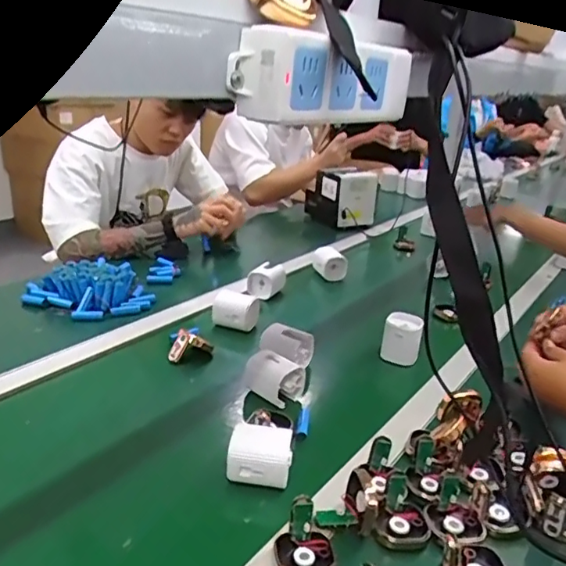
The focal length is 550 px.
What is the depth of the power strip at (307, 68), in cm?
36.7
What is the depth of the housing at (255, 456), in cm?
59.6
